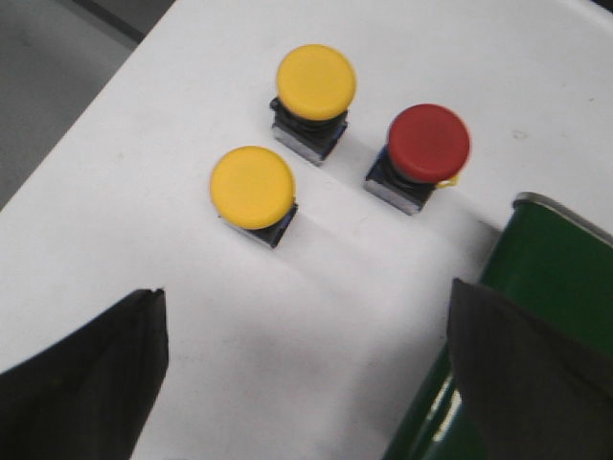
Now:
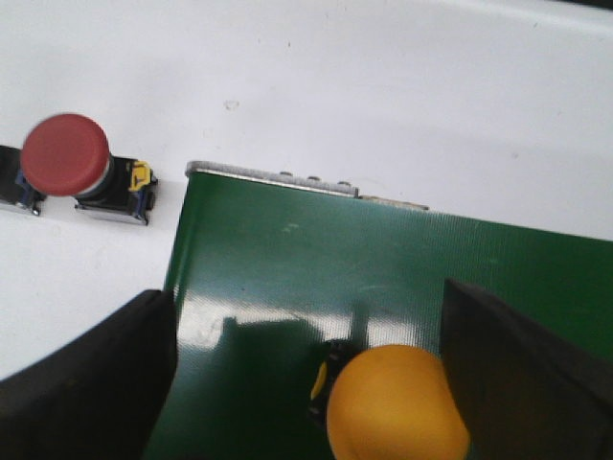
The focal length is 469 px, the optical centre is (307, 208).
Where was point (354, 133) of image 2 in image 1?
out of view
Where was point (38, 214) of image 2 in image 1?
[319, 165]
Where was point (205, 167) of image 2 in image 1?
[546, 202]
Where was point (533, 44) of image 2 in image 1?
out of view
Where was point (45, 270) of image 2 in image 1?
[310, 217]
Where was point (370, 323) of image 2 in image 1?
out of view
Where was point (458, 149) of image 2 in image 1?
out of view
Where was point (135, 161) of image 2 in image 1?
hidden
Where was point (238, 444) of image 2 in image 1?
out of view
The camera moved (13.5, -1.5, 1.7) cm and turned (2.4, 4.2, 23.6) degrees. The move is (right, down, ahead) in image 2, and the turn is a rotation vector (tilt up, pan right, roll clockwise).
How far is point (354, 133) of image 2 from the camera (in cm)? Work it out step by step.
In image 1: out of view, so can't triangulate
Depth by eye ≈ 29.8 cm
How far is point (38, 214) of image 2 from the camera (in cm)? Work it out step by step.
In image 1: (319, 165)
Lens distortion: small
Corrected for the turn = (319, 165) rotated by (-2.4, -4.2, -23.6) degrees = (271, 190)
Disparity in x = 271 − 38 = 233 px
Pixels from centre = 271 − 307 = -36 px
Depth = (focal length × move right − pixels from centre × move ahead) ÷ disparity = (469 × 13.5 − (-36) × 1.7) ÷ 233 = (6331.5 − (-61.2)) ÷ 233 = 6392.7 ÷ 233 = 27.4 cm
